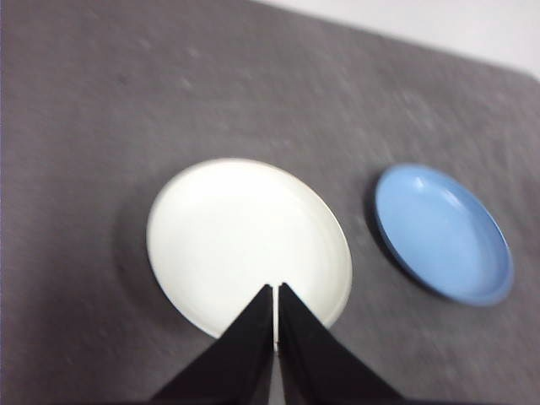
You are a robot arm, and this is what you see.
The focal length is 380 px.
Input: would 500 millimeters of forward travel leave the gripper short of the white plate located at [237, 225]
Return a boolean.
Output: false
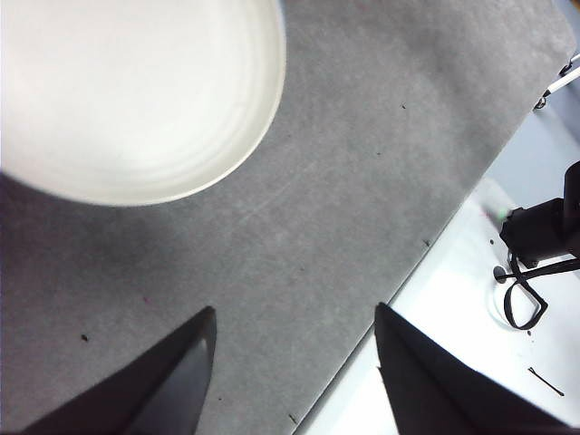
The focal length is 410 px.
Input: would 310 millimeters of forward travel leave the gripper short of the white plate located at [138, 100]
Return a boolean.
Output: false
